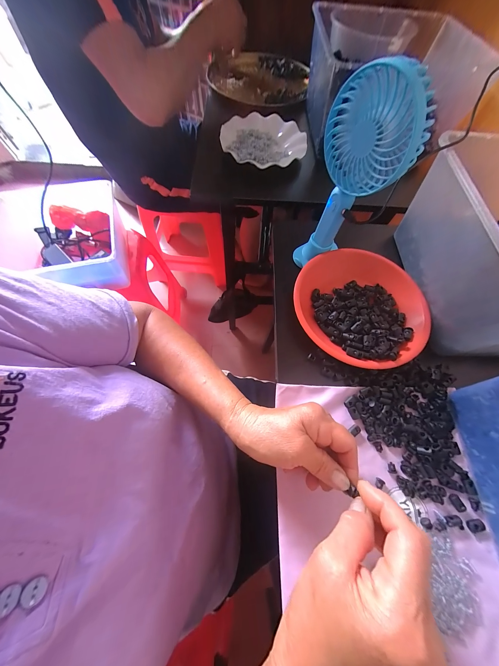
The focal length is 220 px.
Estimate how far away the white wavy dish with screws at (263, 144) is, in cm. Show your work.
Edge pixels: (219, 139), (307, 140)
True size ≈ 19.3 cm
Size in pixels = √((307 − 219)² + (140 − 139)²) = 88 px
Depth = focal length × true size / size in pixels = 220 × 19.3 / 88 = 48.2 cm
